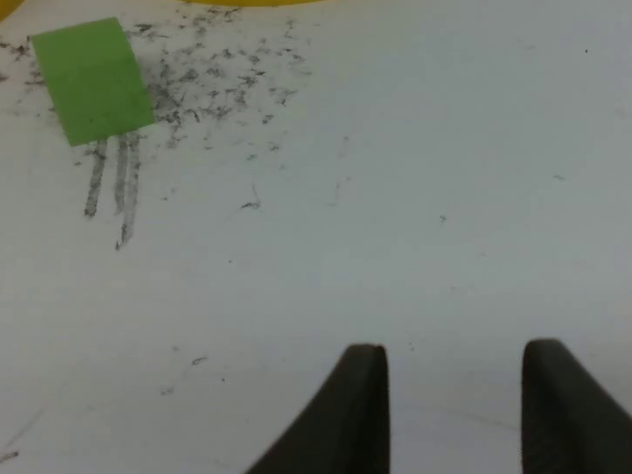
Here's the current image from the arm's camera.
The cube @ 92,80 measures 3 cm across.
